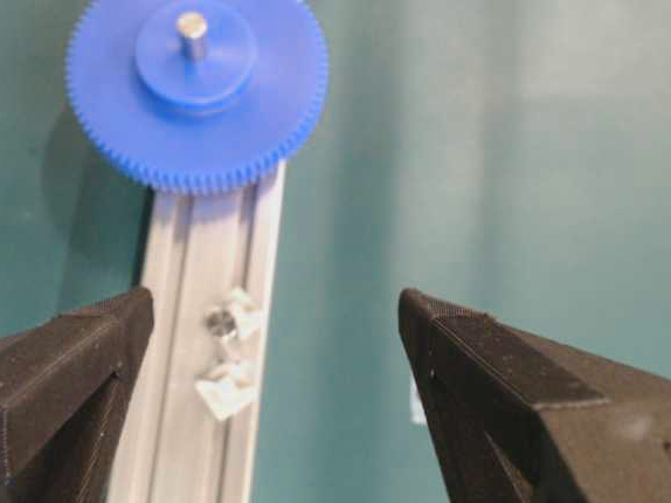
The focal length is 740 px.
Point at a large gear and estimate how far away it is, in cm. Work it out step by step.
Location: (205, 125)
Endpoints: (69, 97), (324, 97)
Apparent size = 324 − 69 = 255 px
True size ≈ 11.4 cm
Distance = focal length × true size / apparent size = 740 × 11.4 / 255 = 33.1 cm
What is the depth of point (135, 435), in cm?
31.8
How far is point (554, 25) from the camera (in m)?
0.433
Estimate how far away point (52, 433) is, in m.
0.107
